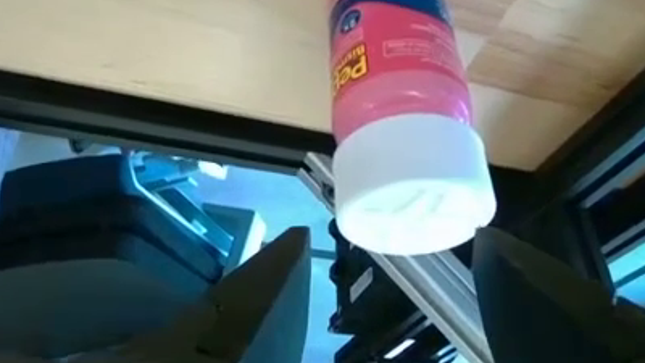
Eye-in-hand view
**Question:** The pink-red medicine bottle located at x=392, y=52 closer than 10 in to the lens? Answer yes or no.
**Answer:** yes

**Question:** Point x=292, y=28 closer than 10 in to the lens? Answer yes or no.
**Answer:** yes

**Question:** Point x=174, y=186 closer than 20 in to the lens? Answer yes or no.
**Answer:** no

